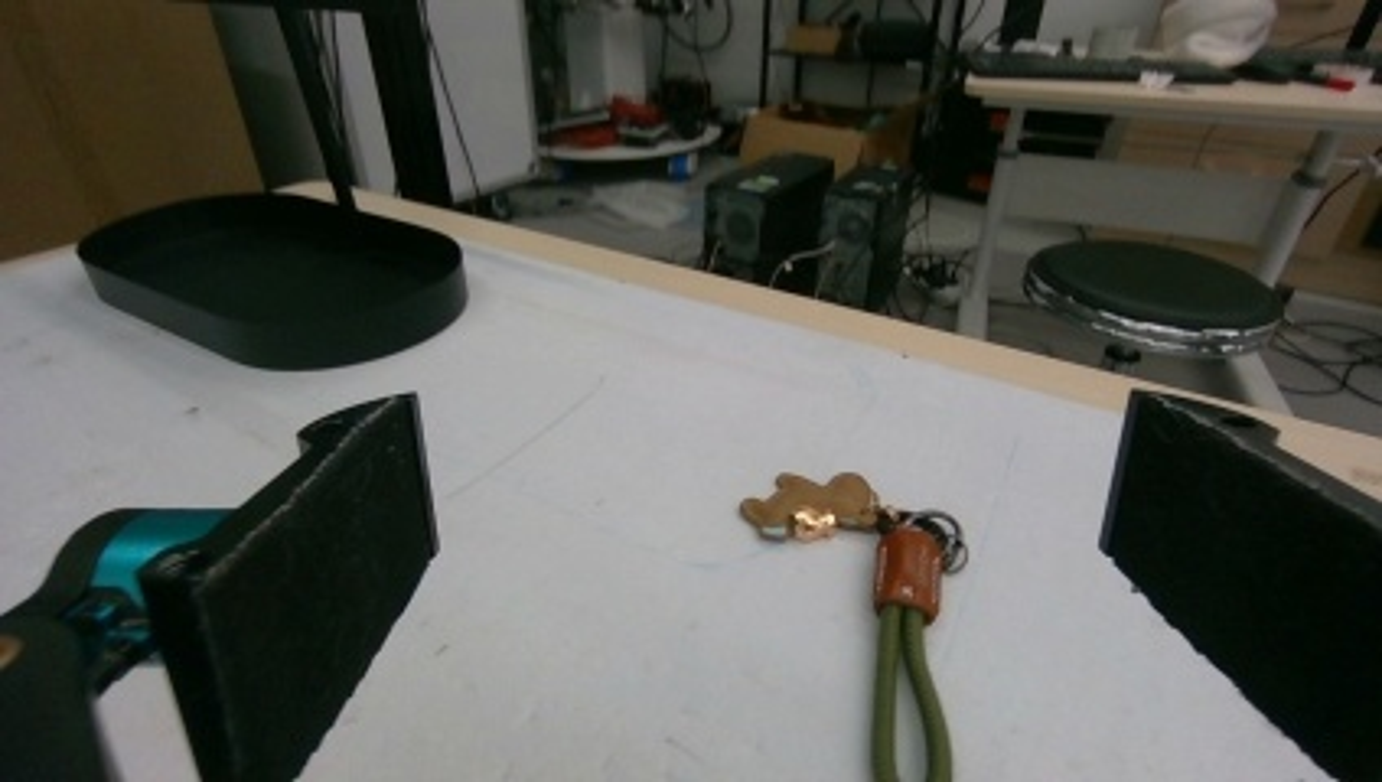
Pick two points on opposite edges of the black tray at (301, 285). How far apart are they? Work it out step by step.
Actual size ≈ 24.4 cm
Edges: (92, 280), (464, 280)
Size in pixels = 464 - 92 = 372 px
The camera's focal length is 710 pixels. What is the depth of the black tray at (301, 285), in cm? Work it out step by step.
Distance = focal length * actual size / size in pixels = 710 * 24.4 / 372 = 46.6 cm
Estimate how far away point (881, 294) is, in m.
1.868
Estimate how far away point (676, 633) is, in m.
0.241
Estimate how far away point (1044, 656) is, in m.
0.231
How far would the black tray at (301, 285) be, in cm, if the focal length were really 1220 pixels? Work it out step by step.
Distance = focal length * actual size / size in pixels = 1220 * 24.4 / 372 = 80.0 cm
